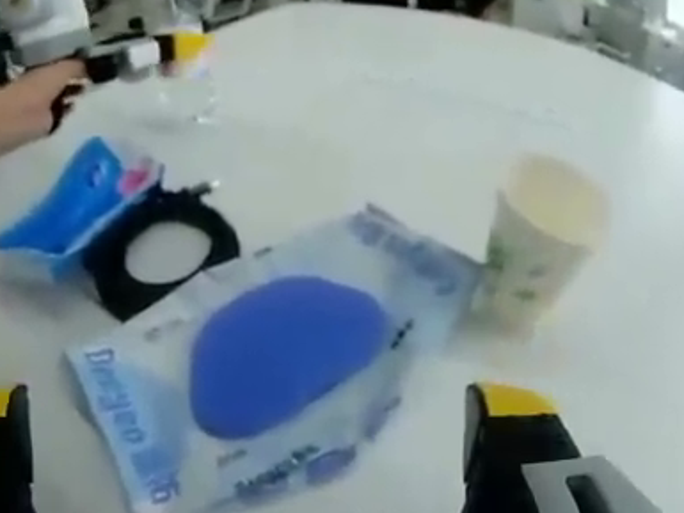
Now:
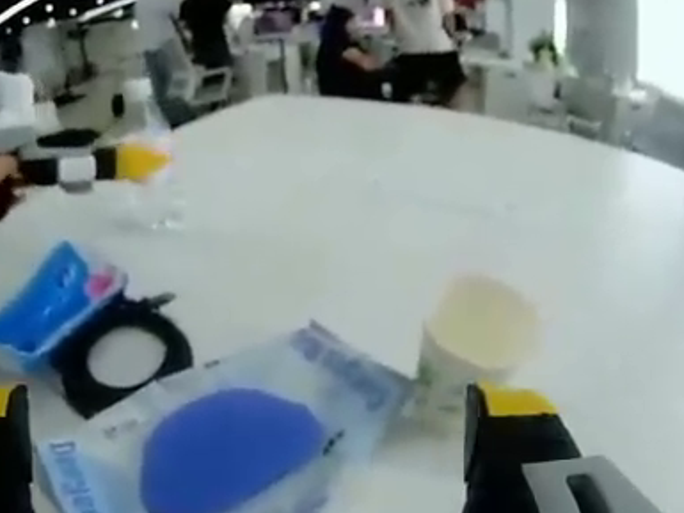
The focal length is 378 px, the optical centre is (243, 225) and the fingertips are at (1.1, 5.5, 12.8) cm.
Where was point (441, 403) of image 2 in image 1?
[515, 289]
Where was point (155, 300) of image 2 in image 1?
[195, 190]
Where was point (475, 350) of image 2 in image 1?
[554, 223]
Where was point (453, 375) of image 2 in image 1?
[527, 255]
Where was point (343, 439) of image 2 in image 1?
[413, 329]
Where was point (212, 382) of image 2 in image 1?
[264, 271]
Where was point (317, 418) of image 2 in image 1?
[382, 306]
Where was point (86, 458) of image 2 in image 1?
[126, 367]
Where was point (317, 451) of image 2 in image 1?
[384, 345]
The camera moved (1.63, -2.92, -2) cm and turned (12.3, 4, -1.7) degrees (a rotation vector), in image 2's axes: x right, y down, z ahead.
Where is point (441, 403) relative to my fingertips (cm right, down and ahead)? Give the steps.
Match in image 1: (515, 289)
Lens distortion: too large to triangulate
Depth: about 17.1 cm
Right of the camera: about 10.9 cm
Down from the camera: about 9.9 cm
Offset = (right, down, depth) - fingertips = (10.9, 9.9, 17.1) - (1.1, 5.5, 12.8) = (9.8, 4.4, 4.3) cm
Between the fingers? no
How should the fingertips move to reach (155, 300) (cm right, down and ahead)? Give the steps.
Match in image 1: (195, 190)
Lens distortion: too large to triangulate
Depth: about 30.3 cm
Right of the camera: about -7.3 cm
Down from the camera: about 6.2 cm
Offset = (right, down, depth) - fingertips = (-7.3, 6.2, 30.3) - (1.1, 5.5, 12.8) = (-8.4, 0.7, 17.5) cm
Between the fingers? no
